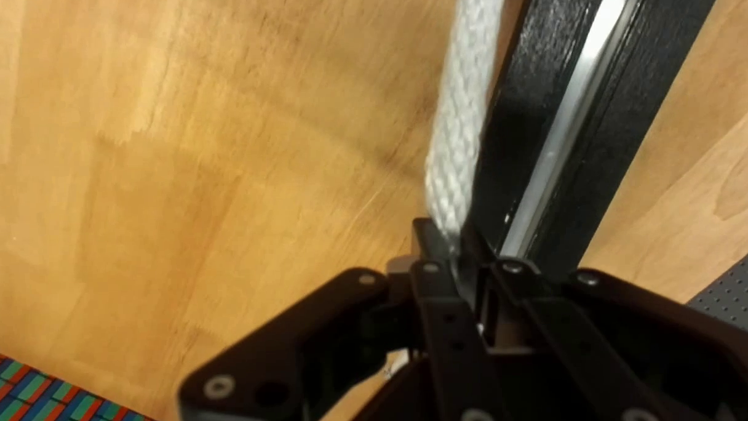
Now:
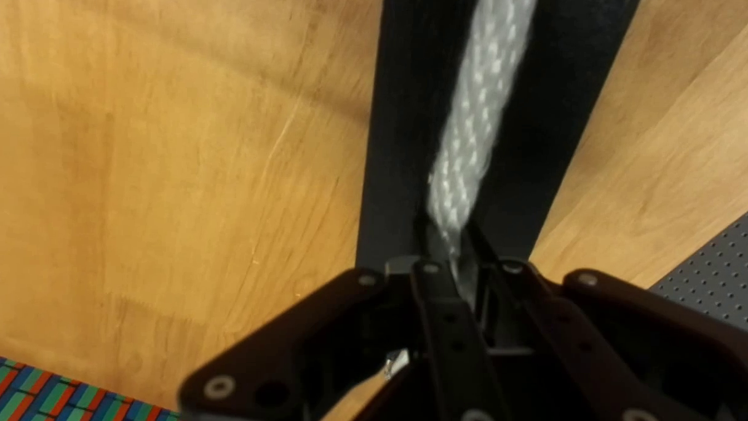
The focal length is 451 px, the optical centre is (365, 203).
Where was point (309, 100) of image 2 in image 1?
[396, 179]
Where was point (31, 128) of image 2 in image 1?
[170, 182]
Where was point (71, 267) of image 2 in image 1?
[160, 297]
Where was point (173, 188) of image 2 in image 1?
[271, 236]
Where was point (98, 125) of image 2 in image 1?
[226, 184]
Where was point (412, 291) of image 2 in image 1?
on the gripper
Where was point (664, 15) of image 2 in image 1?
[649, 144]
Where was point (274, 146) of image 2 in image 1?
[361, 210]
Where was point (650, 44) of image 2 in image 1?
[640, 162]
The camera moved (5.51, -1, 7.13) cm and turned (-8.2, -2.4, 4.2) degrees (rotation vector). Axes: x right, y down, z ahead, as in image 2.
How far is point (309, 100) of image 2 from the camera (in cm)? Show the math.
Same point in image 1: (396, 179)
Lens distortion: small
With the camera's turn undone = (396, 179) rotated by (8.2, 2.4, -4.2) degrees = (412, 110)
Parallax in x = 412 − 309 = 103 px
Pixels from centre = 412 − 365 = 47 px
Depth = (focal length × move right − pixels from centre × move ahead) ÷ parallax = (451 × 5.51 − 47 × 7.13) ÷ 103 = (2485.01 − 335.11) ÷ 103 = 2149.9 ÷ 103 = 20.9 cm
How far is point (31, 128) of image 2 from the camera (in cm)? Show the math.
Same point in image 1: (170, 182)
Lens distortion: small
With the camera's turn undone = (170, 182) rotated by (8.2, 2.4, -4.2) degrees = (186, 131)
Parallax in x = 186 − 31 = 155 px
Pixels from centre = 186 − 365 = -179 px
Depth = (focal length × move right − pixels from centre × move ahead) ÷ parallax = (451 × 5.51 − (-179) × 7.13) ÷ 155 = (2485.01 − (-1276.27)) ÷ 155 = 3761.28 ÷ 155 = 24.3 cm
